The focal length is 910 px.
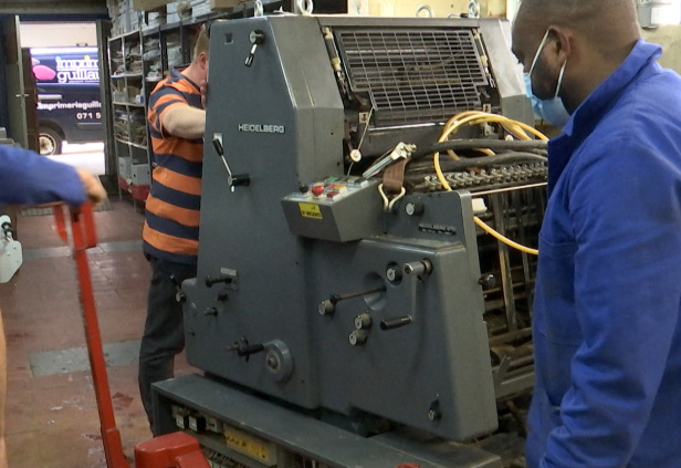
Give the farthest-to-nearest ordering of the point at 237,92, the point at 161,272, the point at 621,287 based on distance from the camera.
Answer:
1. the point at 161,272
2. the point at 237,92
3. the point at 621,287

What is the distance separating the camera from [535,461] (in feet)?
5.12

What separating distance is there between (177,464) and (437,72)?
142 cm

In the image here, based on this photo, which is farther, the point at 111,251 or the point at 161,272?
the point at 111,251

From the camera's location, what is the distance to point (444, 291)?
217 cm

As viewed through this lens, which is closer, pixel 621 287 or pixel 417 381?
pixel 621 287

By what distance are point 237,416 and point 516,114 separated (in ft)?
4.24

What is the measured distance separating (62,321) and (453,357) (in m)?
4.29

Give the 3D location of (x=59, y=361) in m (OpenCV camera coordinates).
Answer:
(-1.55, 0.70, 5.10)

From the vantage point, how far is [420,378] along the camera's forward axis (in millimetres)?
2284

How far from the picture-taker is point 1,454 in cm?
173

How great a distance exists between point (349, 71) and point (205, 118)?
0.66m

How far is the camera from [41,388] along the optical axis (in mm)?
4642

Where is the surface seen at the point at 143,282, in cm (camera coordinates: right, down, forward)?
(-148, 37, 693)

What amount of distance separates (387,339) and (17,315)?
4394mm

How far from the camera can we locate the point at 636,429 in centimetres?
122

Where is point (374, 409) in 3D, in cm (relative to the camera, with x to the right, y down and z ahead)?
(9, 47, 245)

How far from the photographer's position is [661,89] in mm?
1325

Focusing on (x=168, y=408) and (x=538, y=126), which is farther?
(x=538, y=126)

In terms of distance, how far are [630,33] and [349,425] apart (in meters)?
1.53

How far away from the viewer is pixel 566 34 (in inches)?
54.4

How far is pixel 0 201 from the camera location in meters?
1.89

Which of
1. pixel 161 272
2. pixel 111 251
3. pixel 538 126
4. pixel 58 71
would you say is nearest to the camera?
pixel 161 272
